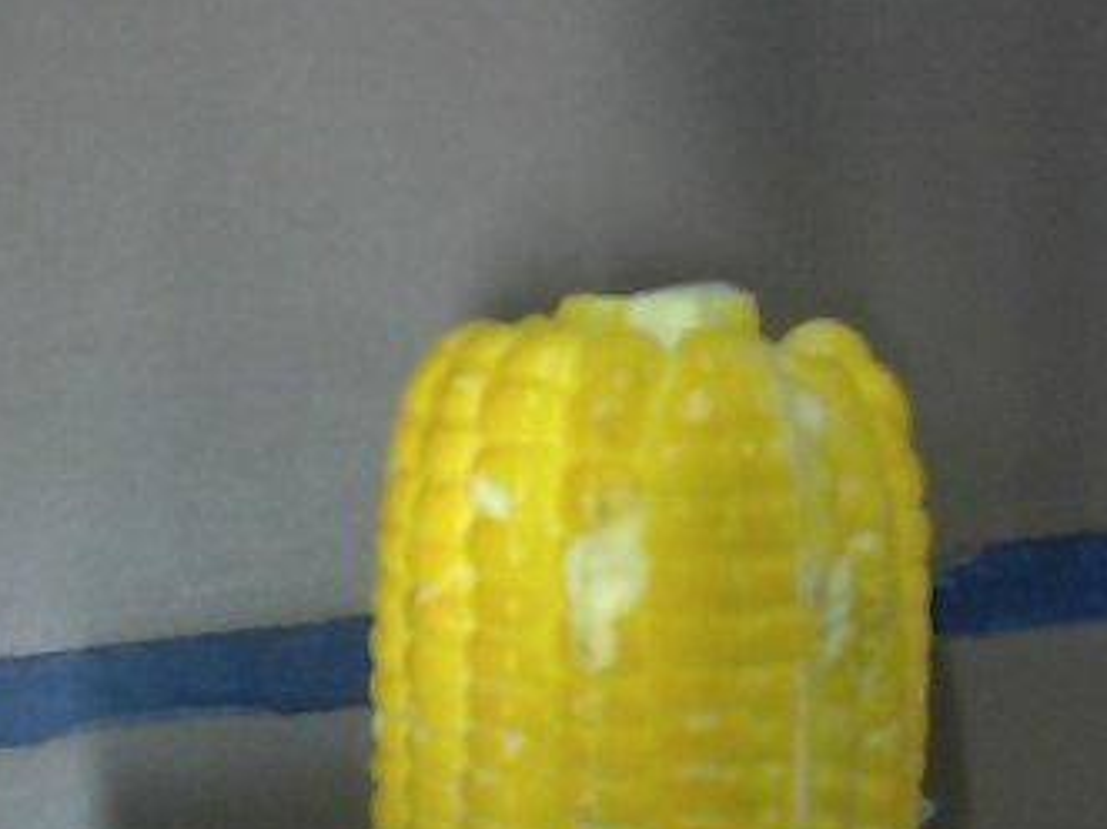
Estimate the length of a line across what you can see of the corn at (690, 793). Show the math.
True span ~ 4.8 cm
Edges: (376, 793), (918, 793)
Apparent span = 918 - 376 = 542 px
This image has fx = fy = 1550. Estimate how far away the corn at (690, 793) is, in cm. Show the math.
Depth = focal length * true span / apparent span = 1550 * 4.8 / 542 = 13.7 cm
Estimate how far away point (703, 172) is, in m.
0.170
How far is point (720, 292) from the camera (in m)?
0.140
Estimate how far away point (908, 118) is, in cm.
16.9
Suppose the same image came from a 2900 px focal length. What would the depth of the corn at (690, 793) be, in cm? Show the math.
Depth = focal length * true span / apparent span = 2900 * 4.8 / 542 = 25.7 cm
